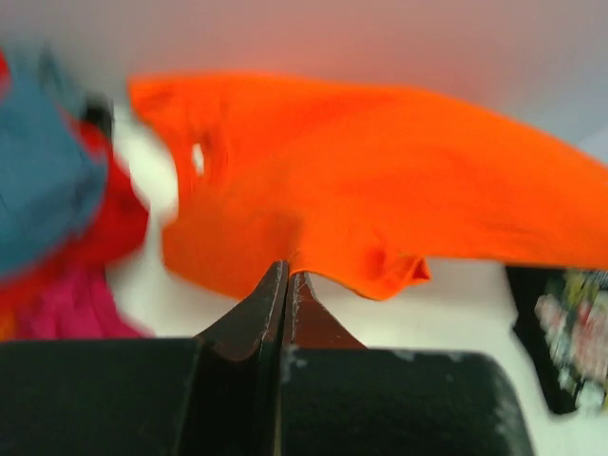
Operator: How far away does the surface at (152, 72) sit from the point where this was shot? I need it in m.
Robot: 0.400 m
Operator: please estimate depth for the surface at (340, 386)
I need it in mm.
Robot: 31 mm
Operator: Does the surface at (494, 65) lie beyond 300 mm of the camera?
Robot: Yep
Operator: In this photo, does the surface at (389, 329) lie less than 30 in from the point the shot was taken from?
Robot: Yep
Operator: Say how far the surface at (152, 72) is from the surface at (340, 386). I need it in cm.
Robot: 44.4 cm
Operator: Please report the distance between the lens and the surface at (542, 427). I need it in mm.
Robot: 494 mm
